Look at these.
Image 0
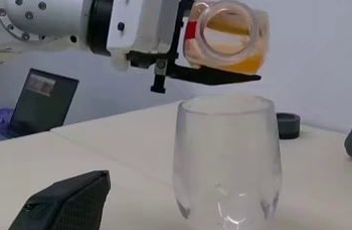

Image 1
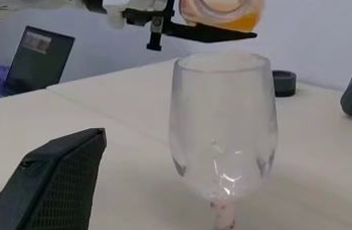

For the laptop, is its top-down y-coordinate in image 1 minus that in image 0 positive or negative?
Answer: negative
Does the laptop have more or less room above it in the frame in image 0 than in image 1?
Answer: more
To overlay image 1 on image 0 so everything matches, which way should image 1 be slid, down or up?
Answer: down
